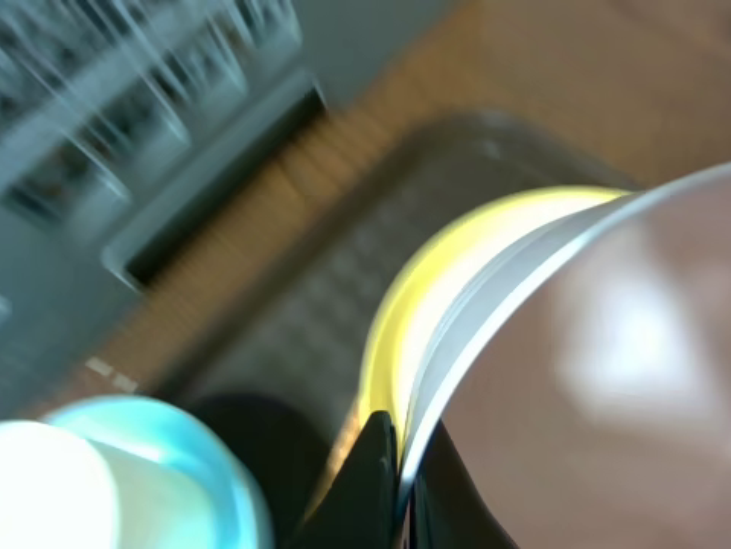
Q: camera to point (x=488, y=450) longer than camera to point (x=396, y=308)?
A) Yes
B) No
A: B
Q: Please report the distance between the lens and point (x=168, y=48).
A) 61 cm
B) 102 cm
C) 36 cm
D) 22 cm
A: D
Q: Checking: how far is point (x=118, y=128) from my camera right now?
A) 22 cm
B) 12 cm
A: A
Q: Say which is nearer to the lens: point (x=38, y=227) or point (x=707, y=92).
A) point (x=707, y=92)
B) point (x=38, y=227)
A: B
